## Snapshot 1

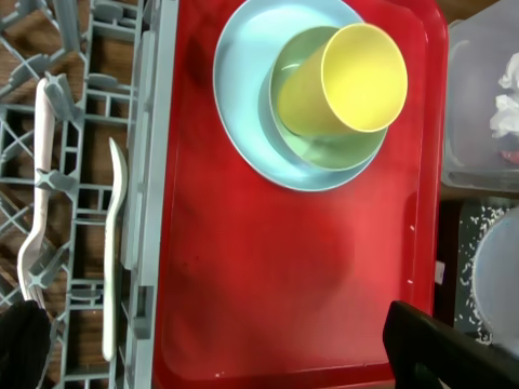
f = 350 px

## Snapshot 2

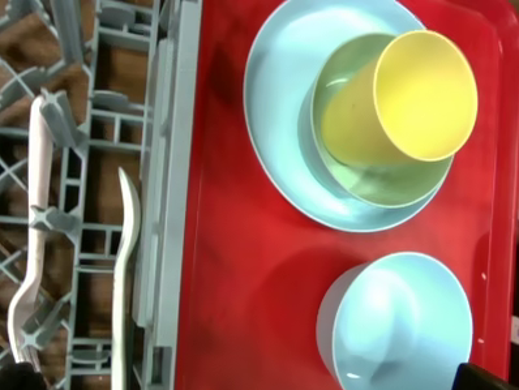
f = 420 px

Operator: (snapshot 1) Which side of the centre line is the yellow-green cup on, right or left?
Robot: Right
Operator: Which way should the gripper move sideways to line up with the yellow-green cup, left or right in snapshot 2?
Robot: Right
